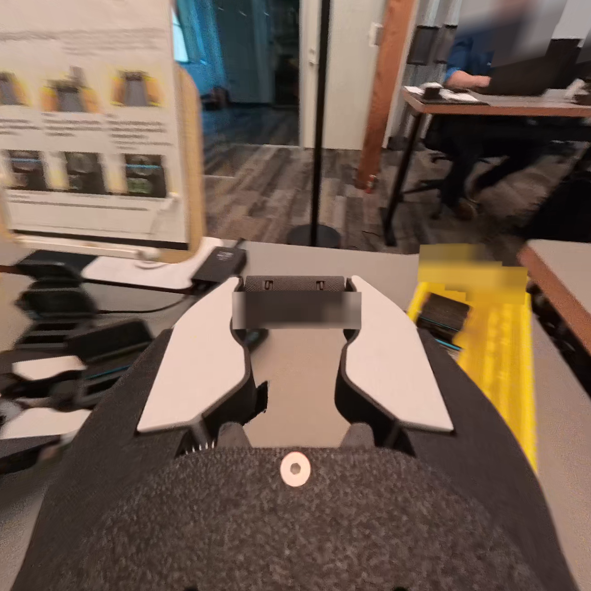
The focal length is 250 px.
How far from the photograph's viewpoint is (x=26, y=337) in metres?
0.308

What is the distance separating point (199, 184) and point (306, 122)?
3.758 meters

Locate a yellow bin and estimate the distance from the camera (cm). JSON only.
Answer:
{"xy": [499, 351], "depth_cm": 26.5}

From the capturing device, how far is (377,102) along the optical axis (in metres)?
2.014

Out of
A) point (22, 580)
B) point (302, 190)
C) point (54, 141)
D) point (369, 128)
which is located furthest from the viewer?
point (302, 190)

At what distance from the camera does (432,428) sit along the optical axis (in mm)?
60

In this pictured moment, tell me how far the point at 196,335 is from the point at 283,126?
187.80 inches

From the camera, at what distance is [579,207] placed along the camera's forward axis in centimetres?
155.3

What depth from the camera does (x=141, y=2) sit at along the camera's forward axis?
259 mm

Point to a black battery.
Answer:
[294,283]

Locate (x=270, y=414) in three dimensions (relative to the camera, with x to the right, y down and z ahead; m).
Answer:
(-0.029, 0.138, 0.287)

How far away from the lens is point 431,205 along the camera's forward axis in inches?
87.60

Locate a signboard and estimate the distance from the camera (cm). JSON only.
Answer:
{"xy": [89, 128], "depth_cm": 30.6}

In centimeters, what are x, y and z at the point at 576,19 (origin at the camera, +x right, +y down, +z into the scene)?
(293.8, -288.7, 259.4)

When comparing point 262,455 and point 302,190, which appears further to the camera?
point 302,190

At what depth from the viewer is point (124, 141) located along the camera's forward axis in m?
0.305

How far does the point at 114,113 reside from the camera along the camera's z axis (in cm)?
29.6

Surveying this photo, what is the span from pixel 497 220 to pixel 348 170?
1569mm

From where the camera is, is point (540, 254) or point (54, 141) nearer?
point (54, 141)

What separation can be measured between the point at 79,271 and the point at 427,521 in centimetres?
62.2
